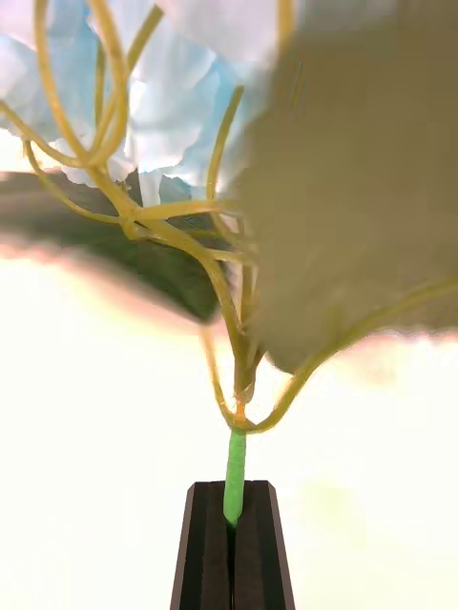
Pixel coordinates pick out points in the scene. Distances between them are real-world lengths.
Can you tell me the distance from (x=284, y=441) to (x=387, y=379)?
4.7 centimetres

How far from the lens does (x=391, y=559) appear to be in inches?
5.78

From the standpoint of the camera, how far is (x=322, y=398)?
145 mm

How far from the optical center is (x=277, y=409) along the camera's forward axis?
0.148 m

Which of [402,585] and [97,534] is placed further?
[97,534]

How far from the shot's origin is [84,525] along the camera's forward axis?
17.0 cm

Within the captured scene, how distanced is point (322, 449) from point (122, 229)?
117 mm

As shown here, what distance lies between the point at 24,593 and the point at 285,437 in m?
0.154

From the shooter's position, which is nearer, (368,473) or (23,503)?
(368,473)

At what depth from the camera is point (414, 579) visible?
0.146 m

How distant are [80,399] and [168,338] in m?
0.050

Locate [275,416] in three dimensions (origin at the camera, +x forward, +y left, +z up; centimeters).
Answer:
(14.8, -2.0, -4.3)

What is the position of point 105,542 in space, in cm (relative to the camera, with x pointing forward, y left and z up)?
(16.9, 5.4, -10.8)

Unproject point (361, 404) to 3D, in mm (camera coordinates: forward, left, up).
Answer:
(142, -52, -37)

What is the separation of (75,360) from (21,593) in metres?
0.123

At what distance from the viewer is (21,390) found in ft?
0.553

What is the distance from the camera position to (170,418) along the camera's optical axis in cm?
15.7

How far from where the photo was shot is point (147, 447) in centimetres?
16.0

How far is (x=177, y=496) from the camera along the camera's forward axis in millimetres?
160

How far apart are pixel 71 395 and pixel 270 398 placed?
0.087 m
